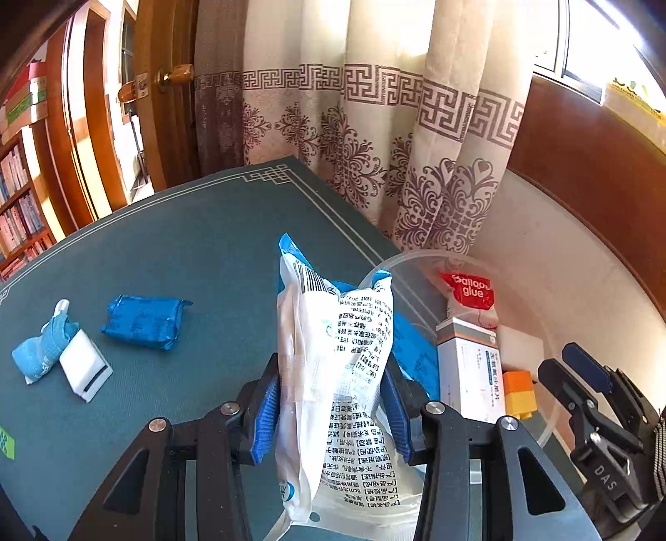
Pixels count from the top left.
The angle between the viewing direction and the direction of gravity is 44 deg.
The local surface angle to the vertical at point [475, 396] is 71 deg.
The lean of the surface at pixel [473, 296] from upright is 86 deg.
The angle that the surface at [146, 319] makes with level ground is 4 deg.
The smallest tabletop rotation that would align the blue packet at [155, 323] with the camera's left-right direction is 2 deg.
